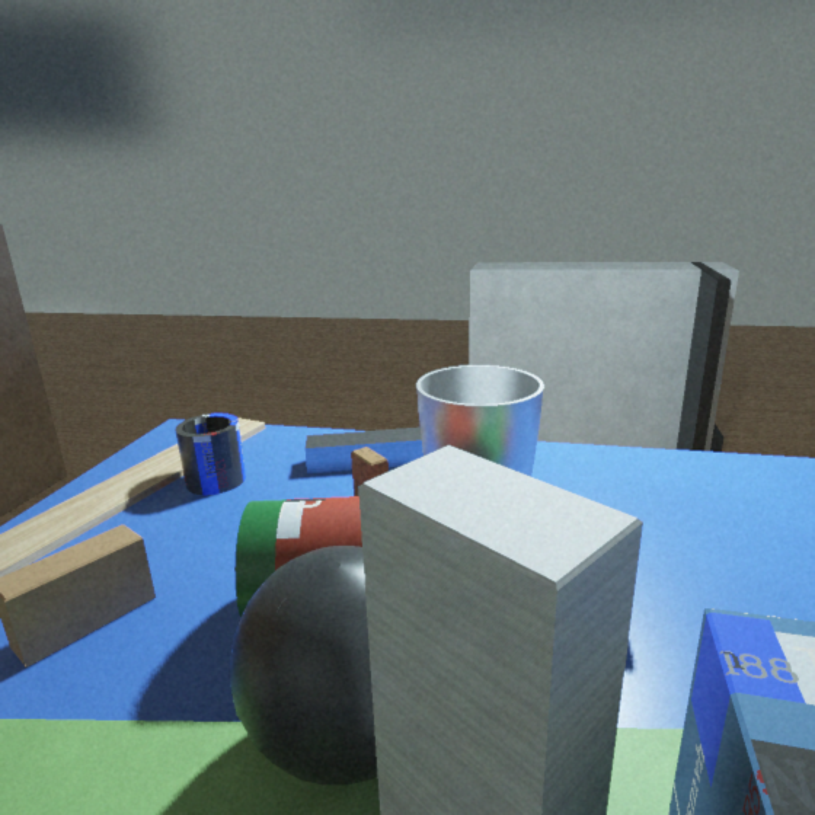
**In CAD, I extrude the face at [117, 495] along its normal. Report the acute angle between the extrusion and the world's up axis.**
1 degree

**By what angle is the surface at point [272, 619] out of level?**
37 degrees

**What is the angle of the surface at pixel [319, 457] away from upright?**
0 degrees

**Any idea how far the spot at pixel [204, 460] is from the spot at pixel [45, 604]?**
0.127 meters

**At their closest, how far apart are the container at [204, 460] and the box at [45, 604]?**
0.082 meters

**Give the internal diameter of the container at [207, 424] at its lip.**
0.029 meters

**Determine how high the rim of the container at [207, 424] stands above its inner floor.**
0.029 meters

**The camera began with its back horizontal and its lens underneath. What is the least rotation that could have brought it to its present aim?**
69 degrees

